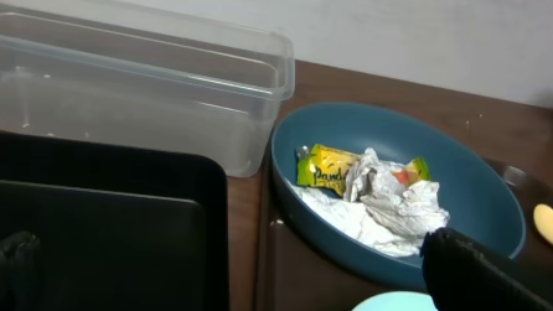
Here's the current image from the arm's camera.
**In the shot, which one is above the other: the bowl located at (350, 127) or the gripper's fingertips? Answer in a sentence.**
In the shot, the bowl located at (350, 127) is above the gripper's fingertips.

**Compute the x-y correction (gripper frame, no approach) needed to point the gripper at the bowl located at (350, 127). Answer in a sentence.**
Move 4.9 inches right and 5.0 inches down.

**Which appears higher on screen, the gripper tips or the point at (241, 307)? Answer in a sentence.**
In the shot, the gripper tips appear higher than the point at (241, 307).

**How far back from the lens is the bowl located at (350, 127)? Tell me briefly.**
About 16.5 inches.

